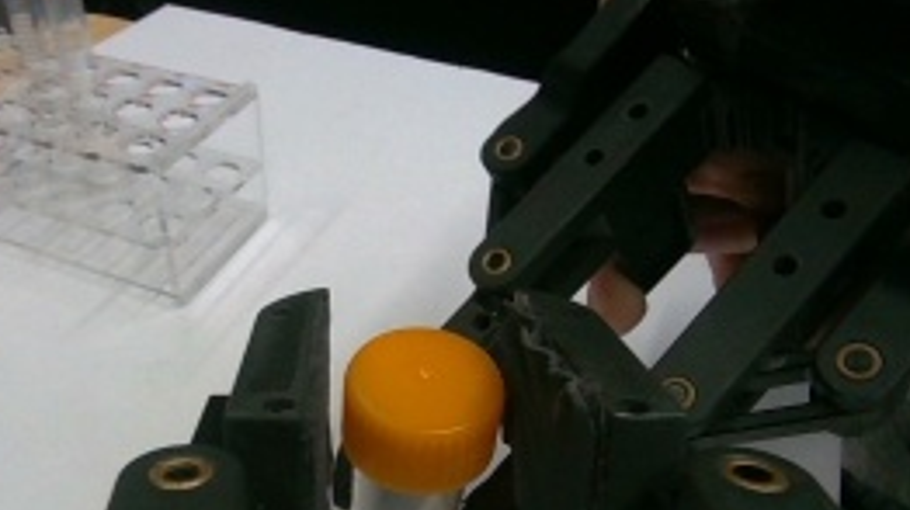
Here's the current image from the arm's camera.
**How wide is the orange cap at (425, 386) from the gripper's point of view? Use mm. Return JSON.**
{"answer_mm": 18}

**Find the depth of the orange cap at (425, 386). Use mm. Return JSON.**
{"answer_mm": 91}

